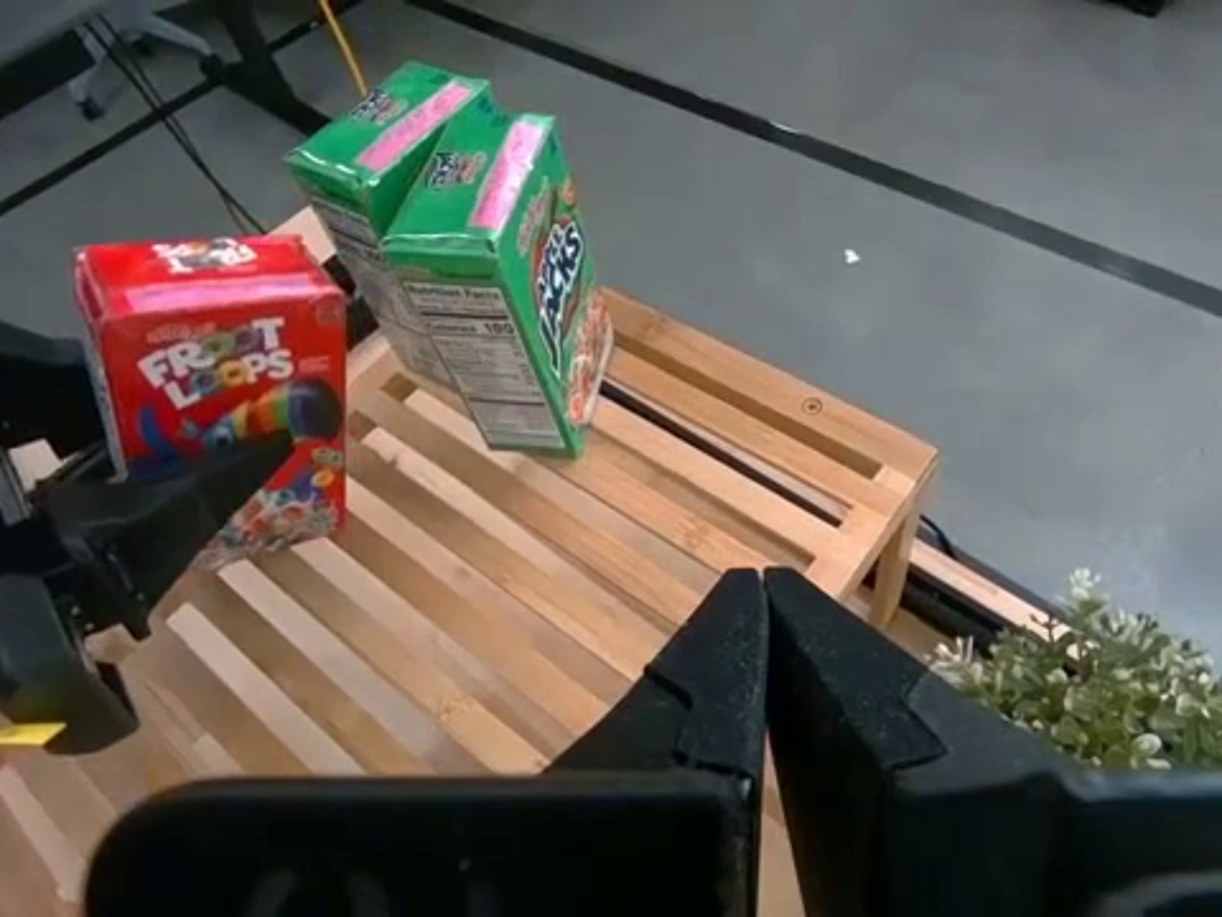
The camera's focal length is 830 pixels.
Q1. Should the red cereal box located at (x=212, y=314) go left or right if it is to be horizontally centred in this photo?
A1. right

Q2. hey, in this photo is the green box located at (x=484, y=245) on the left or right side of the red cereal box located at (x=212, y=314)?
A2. right

